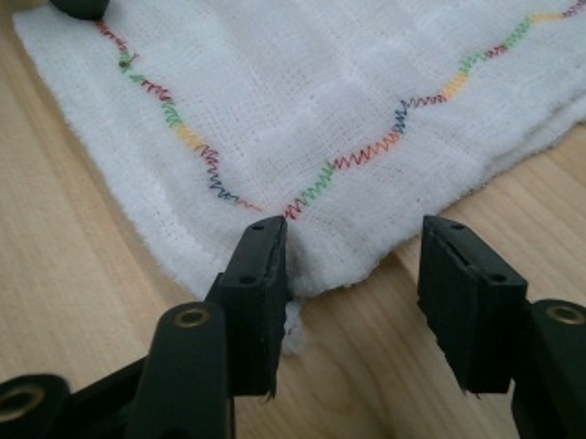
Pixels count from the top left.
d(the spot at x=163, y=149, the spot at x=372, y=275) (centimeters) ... 6.8
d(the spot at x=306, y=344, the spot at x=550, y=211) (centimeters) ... 8.4
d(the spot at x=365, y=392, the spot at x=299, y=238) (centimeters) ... 4.3
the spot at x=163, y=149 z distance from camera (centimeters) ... 11.2
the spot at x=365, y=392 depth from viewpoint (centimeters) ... 10.0
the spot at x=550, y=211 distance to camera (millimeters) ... 116
